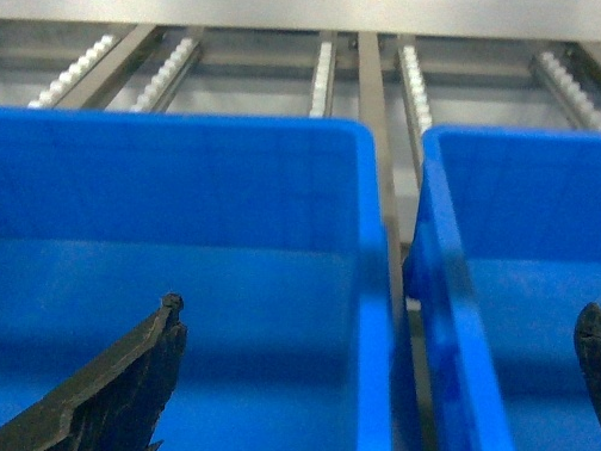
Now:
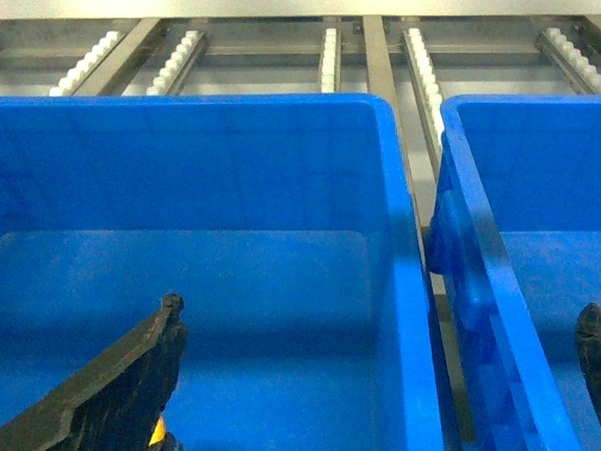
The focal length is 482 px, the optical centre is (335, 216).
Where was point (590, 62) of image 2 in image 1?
[581, 89]
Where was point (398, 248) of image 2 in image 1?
[367, 284]
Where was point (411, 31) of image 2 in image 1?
[406, 49]
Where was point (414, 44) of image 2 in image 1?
[408, 62]
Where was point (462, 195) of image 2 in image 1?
[435, 229]
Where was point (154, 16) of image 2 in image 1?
[150, 22]
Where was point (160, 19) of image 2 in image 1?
[156, 26]
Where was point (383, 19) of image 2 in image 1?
[379, 36]
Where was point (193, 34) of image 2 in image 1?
[189, 41]
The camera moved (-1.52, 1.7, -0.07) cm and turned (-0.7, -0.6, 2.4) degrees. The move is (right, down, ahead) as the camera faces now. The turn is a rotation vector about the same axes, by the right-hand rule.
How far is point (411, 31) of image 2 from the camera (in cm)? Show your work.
Match in image 1: (406, 49)
Lens distortion: small
Corrected for the turn = (406, 49) rotated by (0.7, 0.6, -2.4) degrees = (404, 39)
Disparity in y = 39 - 31 = 8 px, too small to triangulate
Depth by eye ≈ 94.6 cm
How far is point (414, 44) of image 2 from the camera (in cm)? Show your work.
Match in image 1: (408, 62)
Lens distortion: small
Corrected for the turn = (408, 62) rotated by (0.7, 0.6, -2.4) degrees = (407, 52)
Disparity in y = 52 - 44 = 8 px, too small to triangulate
Depth by eye ≈ 91.0 cm
